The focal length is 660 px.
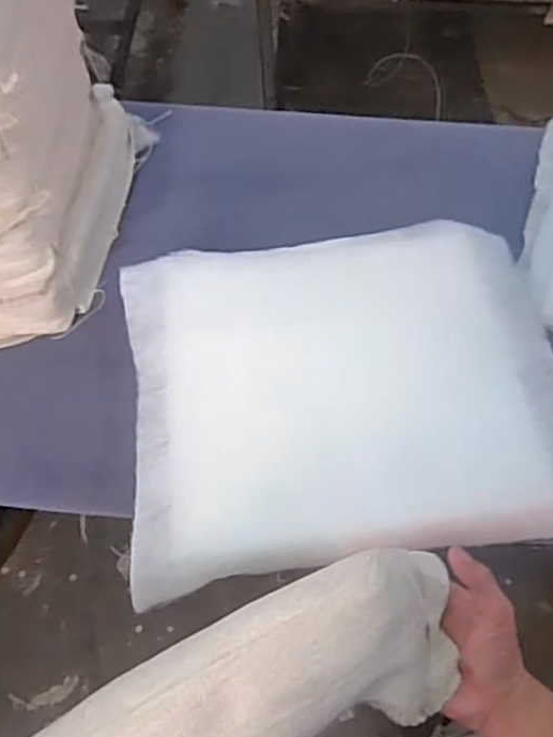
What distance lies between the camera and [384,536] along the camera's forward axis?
2.594ft

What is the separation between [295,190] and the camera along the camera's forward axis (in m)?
1.106

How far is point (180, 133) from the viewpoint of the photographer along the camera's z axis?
118.9cm

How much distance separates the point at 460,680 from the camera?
0.466 meters

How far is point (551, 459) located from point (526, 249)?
363 mm

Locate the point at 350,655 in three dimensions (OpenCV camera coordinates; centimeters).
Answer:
(5.1, 20.0, 44.3)

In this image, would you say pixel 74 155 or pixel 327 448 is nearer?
pixel 327 448

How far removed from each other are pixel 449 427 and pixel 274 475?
0.752 feet

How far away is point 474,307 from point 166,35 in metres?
2.124

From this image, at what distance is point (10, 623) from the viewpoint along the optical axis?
1416mm

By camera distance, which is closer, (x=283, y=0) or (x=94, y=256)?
(x=94, y=256)

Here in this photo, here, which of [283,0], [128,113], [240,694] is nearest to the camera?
[240,694]

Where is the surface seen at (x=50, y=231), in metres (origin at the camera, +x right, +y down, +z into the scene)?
(-0.291, -0.175, 0.913)

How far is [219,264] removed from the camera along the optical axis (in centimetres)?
91.3

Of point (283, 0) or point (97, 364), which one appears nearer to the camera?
point (97, 364)

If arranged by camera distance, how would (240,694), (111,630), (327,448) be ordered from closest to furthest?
1. (240,694)
2. (327,448)
3. (111,630)

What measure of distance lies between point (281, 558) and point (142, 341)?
1.084ft

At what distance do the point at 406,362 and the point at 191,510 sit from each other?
0.330m

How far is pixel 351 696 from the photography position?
0.448 metres

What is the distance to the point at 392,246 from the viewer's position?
2.974 feet

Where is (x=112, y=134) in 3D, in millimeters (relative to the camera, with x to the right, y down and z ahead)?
(-253, -364, 1103)

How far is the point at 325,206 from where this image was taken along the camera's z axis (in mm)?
1092

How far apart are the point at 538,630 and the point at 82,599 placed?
1.010 meters
